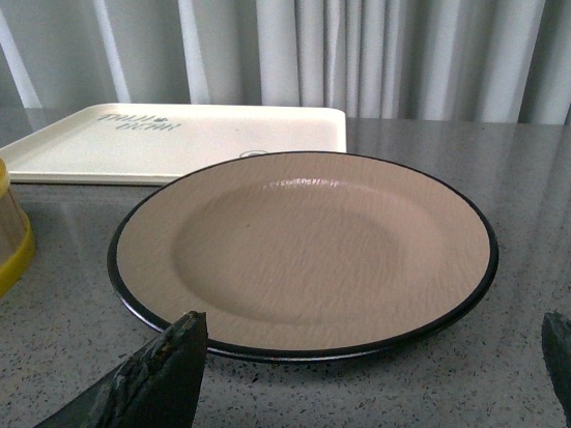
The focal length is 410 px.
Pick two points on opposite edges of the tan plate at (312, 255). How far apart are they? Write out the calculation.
Real size ≈ 20.6 cm
Edges: (109, 256), (496, 256)
Size in the image = 496 - 109 = 387 px
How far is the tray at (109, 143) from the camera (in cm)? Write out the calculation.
Real size ≈ 38.6 cm
Edges: (9, 144), (345, 144)
Size in the image = 345 - 9 = 336 px
Distance = focal length * real size / size in the image = 410 * 38.6 / 336 = 47.1 cm
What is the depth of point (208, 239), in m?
0.268
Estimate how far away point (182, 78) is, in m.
0.650
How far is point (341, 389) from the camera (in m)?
0.202
